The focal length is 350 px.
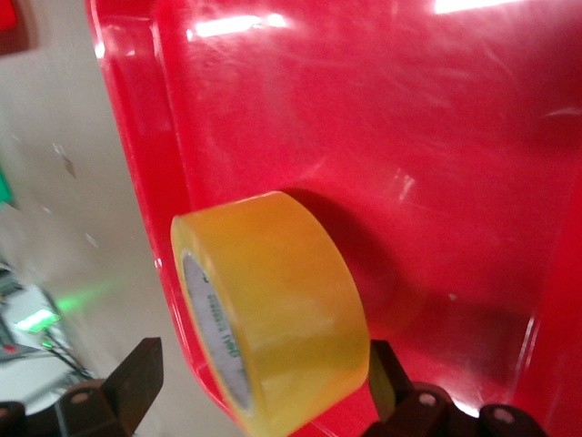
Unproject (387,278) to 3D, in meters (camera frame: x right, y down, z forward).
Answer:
(0.044, 0.027, 0.165)

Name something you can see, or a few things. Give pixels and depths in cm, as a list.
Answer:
- tray floor [409, 137]: 13.3 cm
- tape [291, 301]: 13.2 cm

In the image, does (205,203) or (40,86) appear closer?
(205,203)

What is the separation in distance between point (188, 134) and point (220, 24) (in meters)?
0.077

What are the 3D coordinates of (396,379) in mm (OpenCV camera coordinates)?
(34, 53, 117)

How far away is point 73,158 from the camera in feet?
1.367

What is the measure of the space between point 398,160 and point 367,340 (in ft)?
0.243

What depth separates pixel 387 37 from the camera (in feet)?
0.408

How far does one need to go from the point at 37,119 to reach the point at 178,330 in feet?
1.184

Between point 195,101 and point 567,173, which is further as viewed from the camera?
point 195,101

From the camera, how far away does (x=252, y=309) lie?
12.7 cm

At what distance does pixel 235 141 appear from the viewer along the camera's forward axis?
0.202 meters

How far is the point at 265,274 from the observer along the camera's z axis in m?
0.134

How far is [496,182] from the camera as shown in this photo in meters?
0.118

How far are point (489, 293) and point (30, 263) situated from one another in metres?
1.295

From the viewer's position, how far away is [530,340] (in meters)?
0.130

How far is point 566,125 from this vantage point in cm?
10.0

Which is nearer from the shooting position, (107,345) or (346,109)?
(346,109)
